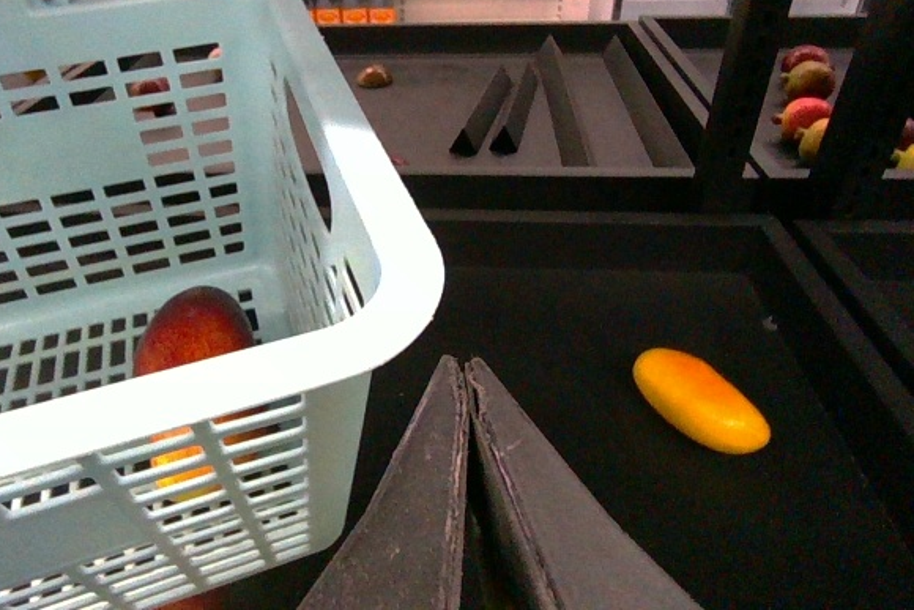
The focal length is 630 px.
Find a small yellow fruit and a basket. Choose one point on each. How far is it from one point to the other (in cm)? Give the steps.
Small yellow fruit: at (691, 396), depth ≈ 57.1 cm
Basket: at (71, 199), depth ≈ 39.6 cm
Difference in the image plane ≈ 50.2 cm
Depth difference = 57.1 - 39.6 = 17.5 cm
Distance = √(difference in the image plane² + depth difference²) = √(50.2² + 17.5²) = 53.2 cm
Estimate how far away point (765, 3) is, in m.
0.64
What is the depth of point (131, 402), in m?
0.14
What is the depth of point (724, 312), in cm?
71.6
